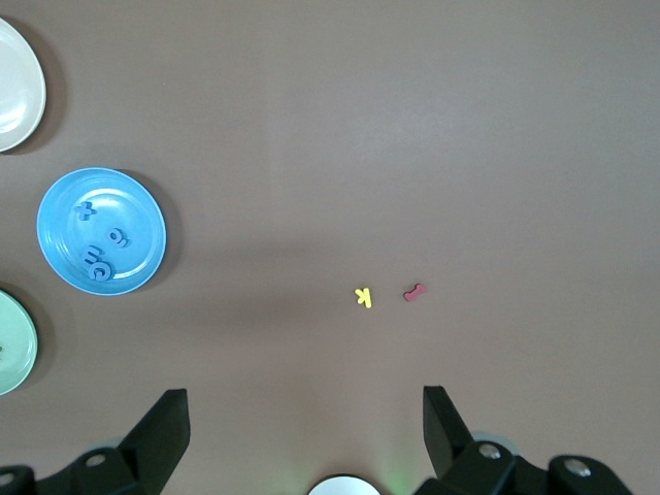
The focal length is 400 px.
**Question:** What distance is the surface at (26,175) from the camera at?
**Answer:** About 24.4 in

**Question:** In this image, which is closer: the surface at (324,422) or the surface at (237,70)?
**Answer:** The surface at (237,70)

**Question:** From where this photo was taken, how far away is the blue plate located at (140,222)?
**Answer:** About 24.5 in

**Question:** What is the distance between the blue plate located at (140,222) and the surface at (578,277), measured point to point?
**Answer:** About 27.7 in

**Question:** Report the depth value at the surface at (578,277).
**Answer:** About 25.3 in

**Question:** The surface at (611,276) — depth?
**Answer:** About 25.3 in

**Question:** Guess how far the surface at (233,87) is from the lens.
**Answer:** About 23.3 in

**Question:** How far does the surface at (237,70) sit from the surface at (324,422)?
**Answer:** About 23.2 in

